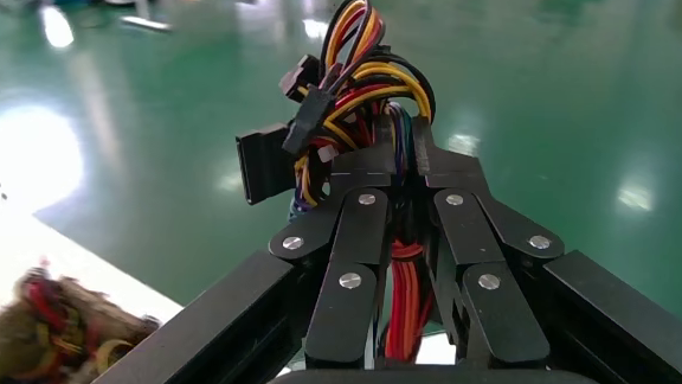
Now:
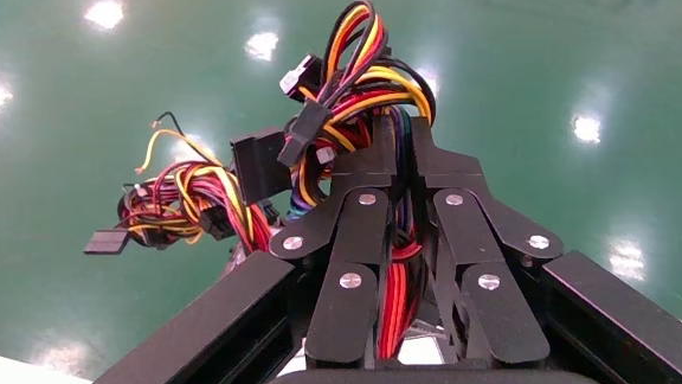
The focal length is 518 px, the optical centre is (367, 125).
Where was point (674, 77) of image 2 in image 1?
out of view
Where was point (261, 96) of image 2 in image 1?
hidden
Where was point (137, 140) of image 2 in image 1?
hidden
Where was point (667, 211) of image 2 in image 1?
out of view
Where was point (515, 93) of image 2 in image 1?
out of view
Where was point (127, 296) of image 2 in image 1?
hidden
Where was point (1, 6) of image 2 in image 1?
[262, 104]
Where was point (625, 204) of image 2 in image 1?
out of view
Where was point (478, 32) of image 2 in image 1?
out of view
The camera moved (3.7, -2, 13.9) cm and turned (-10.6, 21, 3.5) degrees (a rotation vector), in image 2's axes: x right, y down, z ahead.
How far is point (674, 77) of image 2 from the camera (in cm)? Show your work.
In image 1: out of view, so can't triangulate
Depth by eye ≈ 261.6 cm
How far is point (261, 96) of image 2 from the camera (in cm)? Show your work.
In image 1: hidden, so can't triangulate
Depth by eye ≈ 202.1 cm
